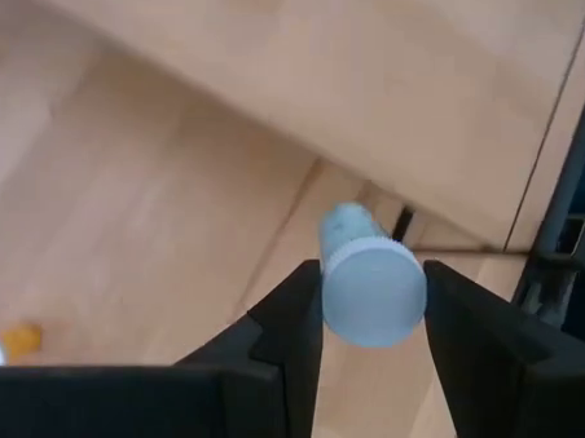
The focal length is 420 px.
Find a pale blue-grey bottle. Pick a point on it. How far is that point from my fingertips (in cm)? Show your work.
Where the fingertips would meet: pixel (372, 282), depth ≈ 11.0 cm
Pale blue-grey bottle: pixel (368, 283), depth ≈ 9.3 cm
Forward = object depth − fingertip depth = 9.3 − 11.0 = -1.7 cm
Right of the fingertips ≈ -0.2 cm
Down from the fingertips ≈ -0.3 cm
Straight-line distance = √(forward² + right² + down²) = √((-1.7)² + (-0.2)² + (-0.3)²) = 1.7 cm
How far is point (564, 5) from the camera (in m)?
0.256
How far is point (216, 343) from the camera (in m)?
0.065
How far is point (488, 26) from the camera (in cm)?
23.7
